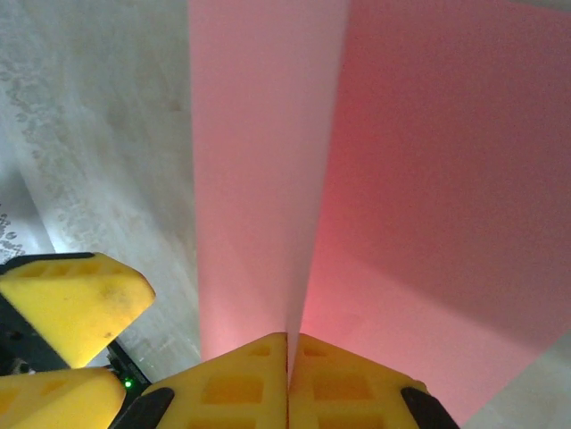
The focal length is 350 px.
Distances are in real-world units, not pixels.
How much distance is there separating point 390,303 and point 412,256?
0.019m

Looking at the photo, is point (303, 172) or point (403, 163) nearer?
point (403, 163)

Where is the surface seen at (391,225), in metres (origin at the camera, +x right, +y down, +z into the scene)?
(0.028, 0.002, 0.093)

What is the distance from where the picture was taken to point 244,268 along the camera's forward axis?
159 mm

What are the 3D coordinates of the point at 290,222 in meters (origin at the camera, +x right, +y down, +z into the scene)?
(0.002, 0.001, 0.123)

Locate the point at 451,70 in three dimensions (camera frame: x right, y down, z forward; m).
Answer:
(0.033, -0.029, 0.069)

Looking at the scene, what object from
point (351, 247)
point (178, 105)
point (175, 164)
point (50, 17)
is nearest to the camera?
point (351, 247)

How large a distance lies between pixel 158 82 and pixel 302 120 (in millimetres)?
81

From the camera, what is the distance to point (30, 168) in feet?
1.462

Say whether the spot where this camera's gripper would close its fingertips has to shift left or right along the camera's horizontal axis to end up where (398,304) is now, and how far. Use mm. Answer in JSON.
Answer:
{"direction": "right", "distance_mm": 32}

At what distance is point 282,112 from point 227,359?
0.232ft

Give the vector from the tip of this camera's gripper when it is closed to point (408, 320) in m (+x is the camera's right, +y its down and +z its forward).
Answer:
(0.035, -0.006, 0.008)

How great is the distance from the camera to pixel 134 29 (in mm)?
145

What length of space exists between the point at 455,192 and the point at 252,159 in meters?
0.070

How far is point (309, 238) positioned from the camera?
119mm

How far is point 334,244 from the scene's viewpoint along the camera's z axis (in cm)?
11.1

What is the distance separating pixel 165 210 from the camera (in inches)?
7.68

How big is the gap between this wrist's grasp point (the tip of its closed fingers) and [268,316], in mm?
68

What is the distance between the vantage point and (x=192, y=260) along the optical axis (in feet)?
0.643

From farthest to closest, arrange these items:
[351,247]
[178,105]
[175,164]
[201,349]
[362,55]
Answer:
1. [201,349]
2. [175,164]
3. [178,105]
4. [351,247]
5. [362,55]

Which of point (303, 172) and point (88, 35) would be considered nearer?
point (303, 172)

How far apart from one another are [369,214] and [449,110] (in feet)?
0.112

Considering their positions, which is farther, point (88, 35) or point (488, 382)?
point (88, 35)

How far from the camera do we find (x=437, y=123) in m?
0.075

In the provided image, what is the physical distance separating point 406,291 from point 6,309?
167 millimetres

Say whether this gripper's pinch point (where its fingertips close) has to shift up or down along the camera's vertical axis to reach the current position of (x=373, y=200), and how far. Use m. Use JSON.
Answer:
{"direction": "up", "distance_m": 0.040}

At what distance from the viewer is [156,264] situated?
242 mm
